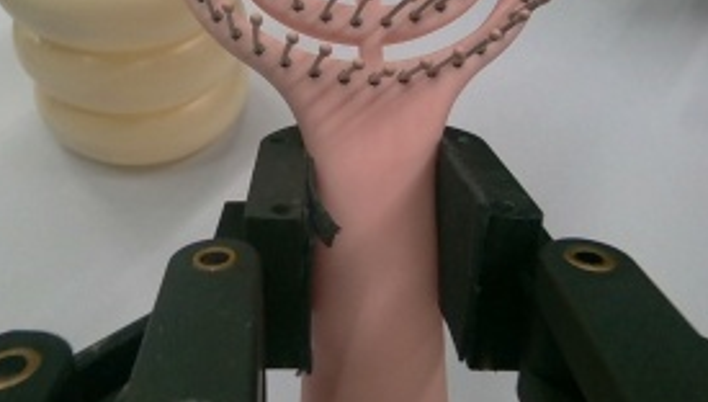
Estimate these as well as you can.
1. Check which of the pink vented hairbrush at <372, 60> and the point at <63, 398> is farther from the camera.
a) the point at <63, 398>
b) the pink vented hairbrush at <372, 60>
b
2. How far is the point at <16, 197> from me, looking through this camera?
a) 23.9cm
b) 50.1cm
a
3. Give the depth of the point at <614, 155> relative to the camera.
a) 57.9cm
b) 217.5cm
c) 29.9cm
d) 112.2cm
c
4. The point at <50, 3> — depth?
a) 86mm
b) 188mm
b
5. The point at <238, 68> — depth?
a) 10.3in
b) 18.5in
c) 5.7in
a
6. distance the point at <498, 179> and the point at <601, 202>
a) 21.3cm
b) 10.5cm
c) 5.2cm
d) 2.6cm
a
